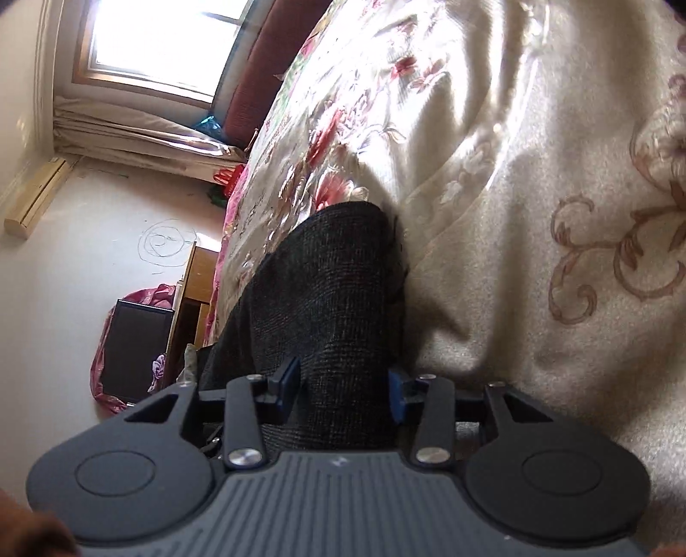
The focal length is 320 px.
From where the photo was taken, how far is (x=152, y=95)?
1904 millimetres

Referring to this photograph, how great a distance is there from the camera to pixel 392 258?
0.510ft

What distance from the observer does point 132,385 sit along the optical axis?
148.1 centimetres

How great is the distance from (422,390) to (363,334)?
4.1cm

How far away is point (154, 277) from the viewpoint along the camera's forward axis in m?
2.021

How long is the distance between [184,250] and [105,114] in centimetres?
145.0

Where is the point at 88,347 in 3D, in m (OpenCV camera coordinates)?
(-1.562, 0.382, 1.532)

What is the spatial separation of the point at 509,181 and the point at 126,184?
293.7 centimetres

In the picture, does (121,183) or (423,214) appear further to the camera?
(121,183)

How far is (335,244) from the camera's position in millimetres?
160

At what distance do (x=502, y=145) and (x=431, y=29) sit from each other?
154 mm

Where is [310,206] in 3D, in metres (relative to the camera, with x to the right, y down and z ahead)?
(-0.028, -0.084, 0.329)

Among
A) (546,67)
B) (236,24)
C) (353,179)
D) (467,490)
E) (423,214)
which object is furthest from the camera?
(236,24)

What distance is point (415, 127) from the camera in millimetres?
174

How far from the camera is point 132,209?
2.149 metres

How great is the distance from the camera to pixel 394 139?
0.193 meters

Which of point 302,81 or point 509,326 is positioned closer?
point 509,326

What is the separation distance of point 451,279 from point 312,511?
0.342 feet

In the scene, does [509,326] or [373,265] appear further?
[373,265]

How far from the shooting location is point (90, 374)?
143.4 cm

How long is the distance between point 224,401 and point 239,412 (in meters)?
0.012

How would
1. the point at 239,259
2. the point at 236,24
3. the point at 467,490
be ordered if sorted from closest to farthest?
the point at 467,490 → the point at 239,259 → the point at 236,24

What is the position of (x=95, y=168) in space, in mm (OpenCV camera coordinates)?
(-2157, -1052, 2098)
